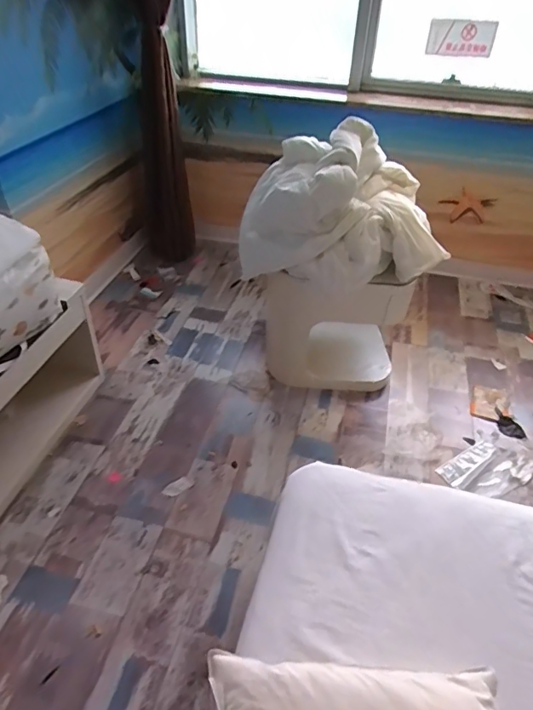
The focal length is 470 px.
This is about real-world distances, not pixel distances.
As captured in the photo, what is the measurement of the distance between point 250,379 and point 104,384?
24.20 inches

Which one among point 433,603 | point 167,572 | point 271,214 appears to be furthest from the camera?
point 271,214

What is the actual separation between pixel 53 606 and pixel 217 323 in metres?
1.37

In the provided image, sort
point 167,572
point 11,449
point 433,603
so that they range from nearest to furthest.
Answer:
point 433,603
point 167,572
point 11,449

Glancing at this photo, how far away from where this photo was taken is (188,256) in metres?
2.69

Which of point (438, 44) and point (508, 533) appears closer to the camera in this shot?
point (508, 533)

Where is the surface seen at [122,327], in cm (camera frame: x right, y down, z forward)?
(-70.4, -13.5, 231.0)

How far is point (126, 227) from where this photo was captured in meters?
2.52

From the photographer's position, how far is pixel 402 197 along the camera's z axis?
163.1 cm

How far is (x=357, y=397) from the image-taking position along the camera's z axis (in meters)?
2.00

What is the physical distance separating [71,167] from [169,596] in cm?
176.6

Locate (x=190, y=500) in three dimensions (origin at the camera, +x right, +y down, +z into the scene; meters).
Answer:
(-0.260, 0.495, 1.616)

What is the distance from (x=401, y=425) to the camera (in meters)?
1.89

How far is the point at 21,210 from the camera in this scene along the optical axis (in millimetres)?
1900

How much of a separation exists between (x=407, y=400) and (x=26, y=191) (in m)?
1.74

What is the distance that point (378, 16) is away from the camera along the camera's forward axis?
216.8 centimetres

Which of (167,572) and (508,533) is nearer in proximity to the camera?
(508,533)

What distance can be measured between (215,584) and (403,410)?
3.257 feet

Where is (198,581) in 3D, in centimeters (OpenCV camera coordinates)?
(-20.2, 67.9, 141.6)

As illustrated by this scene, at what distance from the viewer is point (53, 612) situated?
135.2 centimetres

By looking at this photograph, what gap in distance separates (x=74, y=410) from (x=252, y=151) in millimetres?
1518

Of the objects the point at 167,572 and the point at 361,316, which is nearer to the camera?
the point at 167,572

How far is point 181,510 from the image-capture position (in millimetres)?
1587
